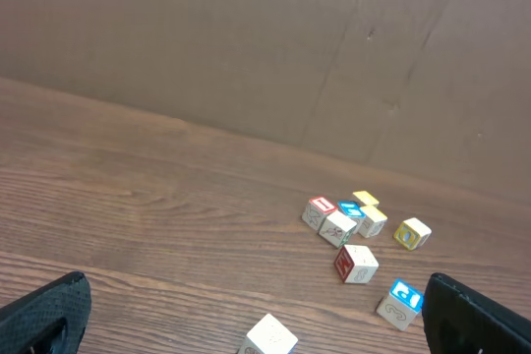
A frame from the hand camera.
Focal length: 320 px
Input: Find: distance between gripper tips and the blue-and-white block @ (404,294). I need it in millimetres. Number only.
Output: 276
